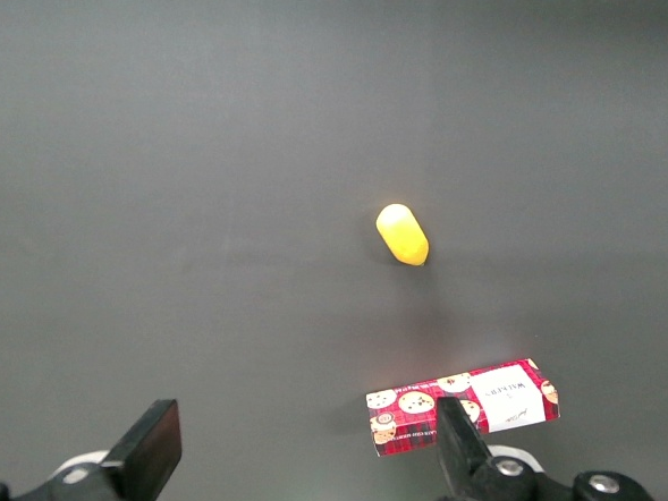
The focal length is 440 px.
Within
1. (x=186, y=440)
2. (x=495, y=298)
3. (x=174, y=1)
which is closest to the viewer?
(x=174, y=1)

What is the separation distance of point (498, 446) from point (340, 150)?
508 mm

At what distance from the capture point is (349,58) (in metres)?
0.53

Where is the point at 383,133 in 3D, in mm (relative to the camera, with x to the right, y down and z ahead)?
(63, -147, 554)

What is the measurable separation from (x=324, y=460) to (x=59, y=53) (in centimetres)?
64.8

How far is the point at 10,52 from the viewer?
539 millimetres

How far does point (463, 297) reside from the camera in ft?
1.96

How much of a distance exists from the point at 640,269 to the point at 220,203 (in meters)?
0.57

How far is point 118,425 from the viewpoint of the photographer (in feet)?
2.18

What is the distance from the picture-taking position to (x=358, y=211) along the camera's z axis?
0.57m

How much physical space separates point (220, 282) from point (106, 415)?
0.27 metres

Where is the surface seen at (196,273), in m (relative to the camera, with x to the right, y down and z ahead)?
(-0.185, 0.032, 0.594)

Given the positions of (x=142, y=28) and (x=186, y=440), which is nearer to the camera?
(x=142, y=28)

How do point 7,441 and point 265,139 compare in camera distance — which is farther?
point 7,441

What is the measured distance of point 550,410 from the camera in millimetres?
571

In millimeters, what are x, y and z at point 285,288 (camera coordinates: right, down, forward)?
(-66, 52, 597)

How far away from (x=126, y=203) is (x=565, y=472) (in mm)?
766

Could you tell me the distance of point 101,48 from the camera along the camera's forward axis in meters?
0.54

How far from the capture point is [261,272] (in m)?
0.59

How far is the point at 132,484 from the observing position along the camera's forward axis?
0.11 metres

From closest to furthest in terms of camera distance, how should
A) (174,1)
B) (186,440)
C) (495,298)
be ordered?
(174,1), (495,298), (186,440)

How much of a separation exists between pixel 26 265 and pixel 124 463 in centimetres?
60.7

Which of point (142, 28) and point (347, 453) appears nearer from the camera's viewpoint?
point (142, 28)
